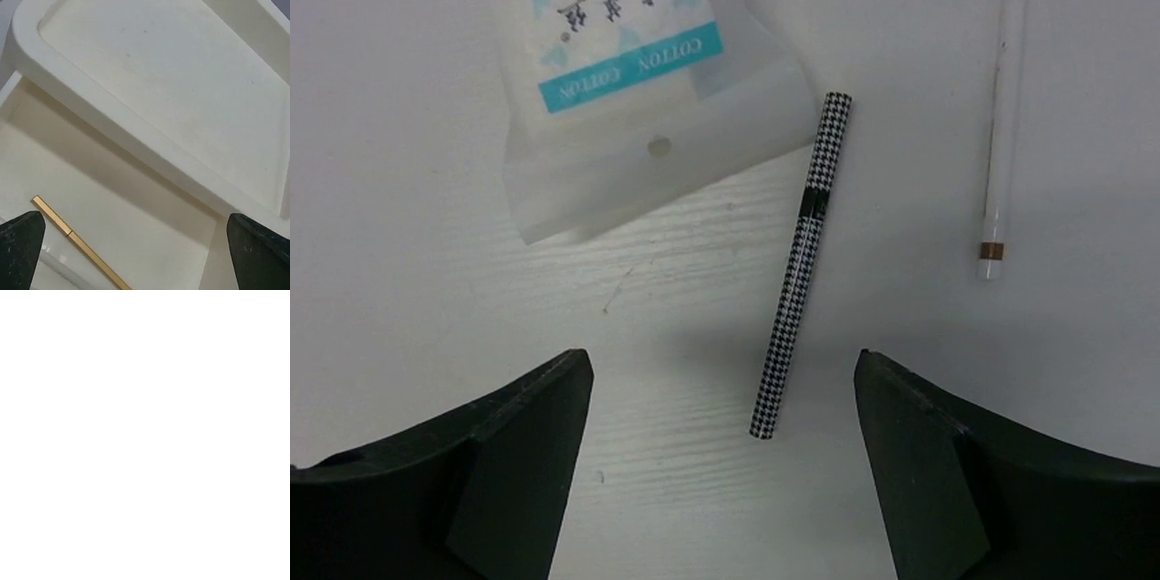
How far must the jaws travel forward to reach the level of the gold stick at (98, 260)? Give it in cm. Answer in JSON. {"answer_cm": 3.7}
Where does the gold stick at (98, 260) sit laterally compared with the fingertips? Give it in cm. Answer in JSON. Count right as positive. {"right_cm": -3.6}
